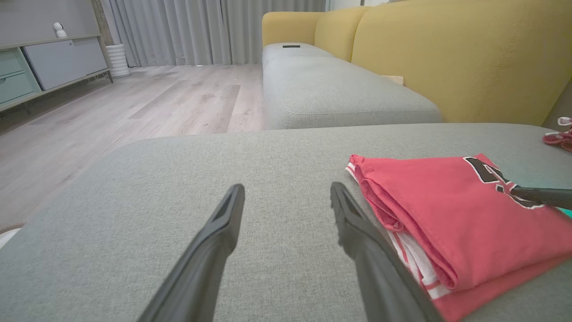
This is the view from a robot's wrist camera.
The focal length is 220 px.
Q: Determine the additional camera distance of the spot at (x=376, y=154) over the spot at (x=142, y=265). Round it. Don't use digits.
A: fourteen centimetres
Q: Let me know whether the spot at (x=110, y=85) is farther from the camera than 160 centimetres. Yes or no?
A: yes
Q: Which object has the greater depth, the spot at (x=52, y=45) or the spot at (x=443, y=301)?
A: the spot at (x=52, y=45)
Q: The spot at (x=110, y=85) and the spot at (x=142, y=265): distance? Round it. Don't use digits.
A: two hundred ninety-eight centimetres
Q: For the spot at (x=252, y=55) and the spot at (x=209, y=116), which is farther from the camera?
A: the spot at (x=252, y=55)
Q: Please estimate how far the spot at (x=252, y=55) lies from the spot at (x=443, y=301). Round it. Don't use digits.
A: three hundred eighty-six centimetres
